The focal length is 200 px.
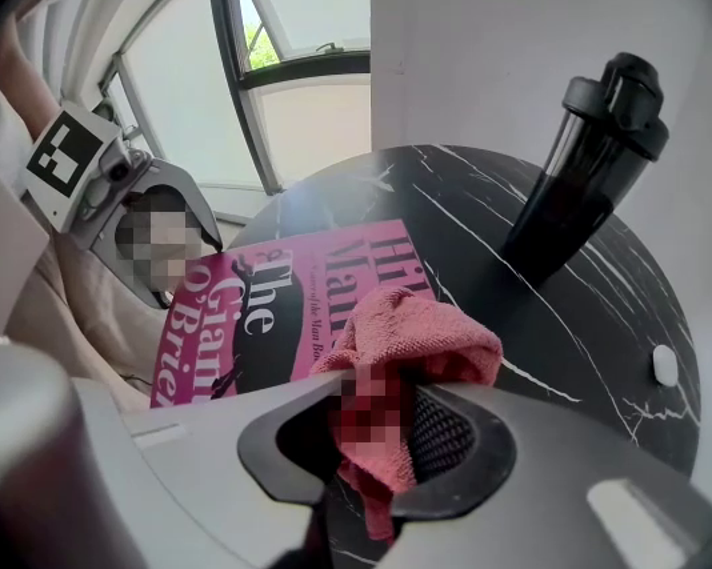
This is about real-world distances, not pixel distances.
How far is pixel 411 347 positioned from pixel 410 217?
19.9cm

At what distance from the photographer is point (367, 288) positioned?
6.16 inches

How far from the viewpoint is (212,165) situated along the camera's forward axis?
1.618 m

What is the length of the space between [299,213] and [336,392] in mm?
243

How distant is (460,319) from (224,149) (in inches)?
83.59

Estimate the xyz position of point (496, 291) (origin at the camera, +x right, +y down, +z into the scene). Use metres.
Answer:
(0.141, 0.008, 0.175)

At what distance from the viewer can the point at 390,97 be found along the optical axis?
1.641ft

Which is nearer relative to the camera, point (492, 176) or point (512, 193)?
point (512, 193)

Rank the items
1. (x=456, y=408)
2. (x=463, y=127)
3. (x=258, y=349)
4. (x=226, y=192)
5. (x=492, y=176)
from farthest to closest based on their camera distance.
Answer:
(x=226, y=192) → (x=463, y=127) → (x=492, y=176) → (x=258, y=349) → (x=456, y=408)

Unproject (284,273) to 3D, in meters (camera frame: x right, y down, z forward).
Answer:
(-0.062, -0.009, 0.172)

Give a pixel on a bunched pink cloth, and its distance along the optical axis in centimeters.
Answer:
(416, 329), 9.0 centimeters

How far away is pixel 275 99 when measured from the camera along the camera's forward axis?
910mm

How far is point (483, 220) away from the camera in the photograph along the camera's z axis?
0.232 m

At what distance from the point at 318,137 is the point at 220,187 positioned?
137.8 centimetres

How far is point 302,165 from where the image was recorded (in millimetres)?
1272

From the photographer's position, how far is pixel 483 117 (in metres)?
0.440

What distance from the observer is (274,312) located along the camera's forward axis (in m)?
0.152

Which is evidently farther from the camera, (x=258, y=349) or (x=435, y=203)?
(x=435, y=203)
